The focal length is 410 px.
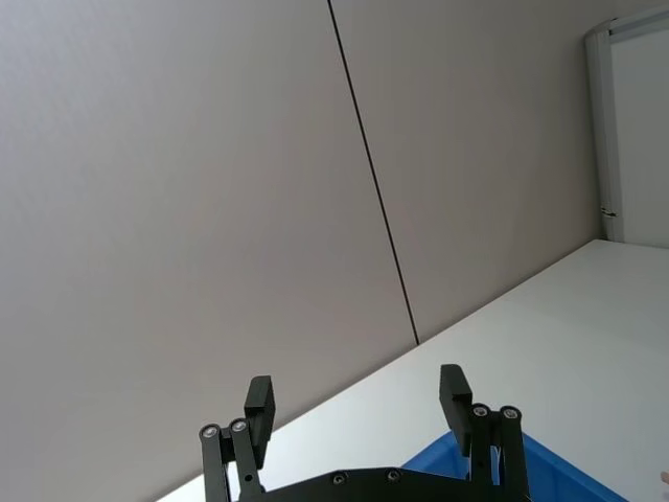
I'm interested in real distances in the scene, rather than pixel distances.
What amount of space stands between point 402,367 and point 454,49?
0.44m

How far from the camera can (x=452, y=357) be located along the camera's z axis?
556 mm

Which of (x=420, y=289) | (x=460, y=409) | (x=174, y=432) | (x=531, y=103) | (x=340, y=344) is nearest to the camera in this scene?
(x=460, y=409)

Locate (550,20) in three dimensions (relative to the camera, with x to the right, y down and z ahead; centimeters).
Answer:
(33.0, -34.6, 62.9)

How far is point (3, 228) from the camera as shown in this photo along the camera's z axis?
0.37 m

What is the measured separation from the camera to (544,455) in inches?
12.02

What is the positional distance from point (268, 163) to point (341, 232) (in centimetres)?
12.7

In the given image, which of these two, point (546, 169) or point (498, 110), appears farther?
point (546, 169)

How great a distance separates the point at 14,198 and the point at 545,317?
2.107 ft

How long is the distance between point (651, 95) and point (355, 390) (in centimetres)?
61.0

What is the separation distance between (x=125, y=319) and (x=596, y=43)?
77.4 centimetres

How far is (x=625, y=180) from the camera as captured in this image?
2.219ft

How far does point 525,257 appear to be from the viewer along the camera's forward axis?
0.69 m

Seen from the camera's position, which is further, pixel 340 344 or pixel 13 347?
pixel 340 344

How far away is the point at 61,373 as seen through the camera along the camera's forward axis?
0.41 m

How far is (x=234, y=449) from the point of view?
0.15 metres

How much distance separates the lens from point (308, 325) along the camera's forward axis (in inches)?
20.77

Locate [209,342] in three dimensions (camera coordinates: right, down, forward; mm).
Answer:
(-146, 112, 473)

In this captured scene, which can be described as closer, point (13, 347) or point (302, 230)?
point (13, 347)

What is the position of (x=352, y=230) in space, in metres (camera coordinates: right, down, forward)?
(0.021, -0.018, 0.536)

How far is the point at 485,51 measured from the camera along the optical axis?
0.58 meters

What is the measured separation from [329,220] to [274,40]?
0.21 m

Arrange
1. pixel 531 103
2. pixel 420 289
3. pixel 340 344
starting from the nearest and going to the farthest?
1. pixel 340 344
2. pixel 420 289
3. pixel 531 103
